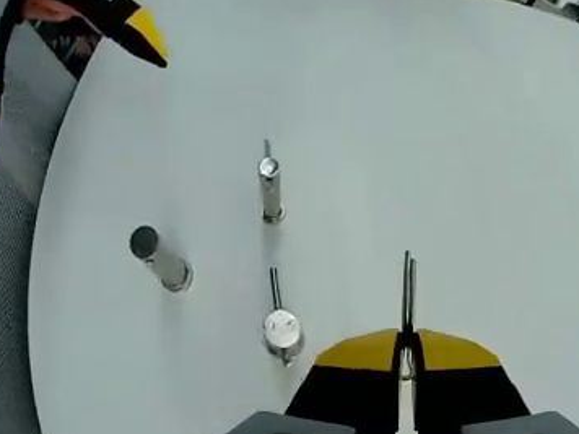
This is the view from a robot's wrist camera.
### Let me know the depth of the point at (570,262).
24.3 cm

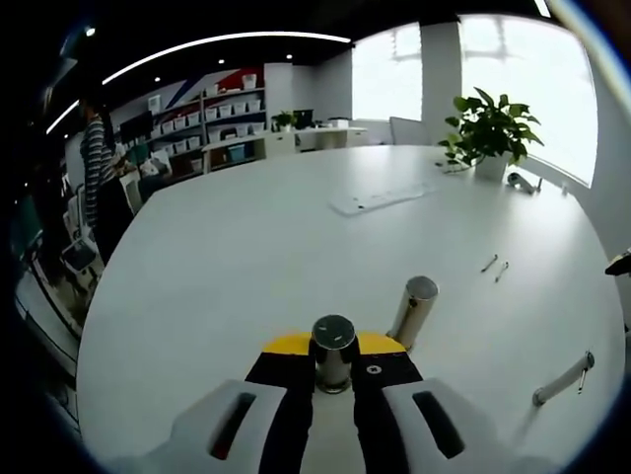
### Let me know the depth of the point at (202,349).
13.5 cm

